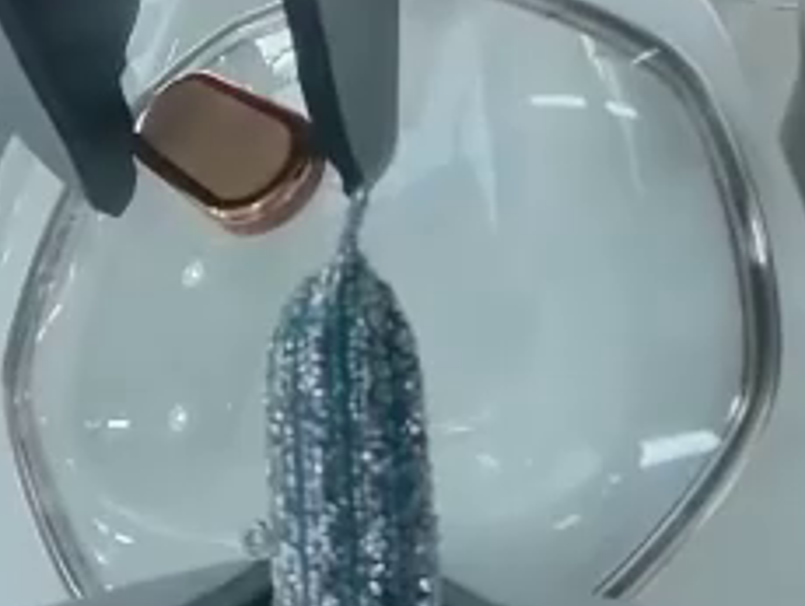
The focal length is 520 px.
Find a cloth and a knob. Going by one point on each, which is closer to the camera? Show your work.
Cloth: pixel (355, 555), depth ≈ 6.6 cm
Knob: pixel (225, 148), depth ≈ 13.8 cm
Comparison: 6.6 < 13.8
Closer to the camera: cloth
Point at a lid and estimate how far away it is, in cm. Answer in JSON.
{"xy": [603, 274], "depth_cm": 16.2}
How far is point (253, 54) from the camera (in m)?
0.288
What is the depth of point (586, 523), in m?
0.132
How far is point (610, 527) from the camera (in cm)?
12.9
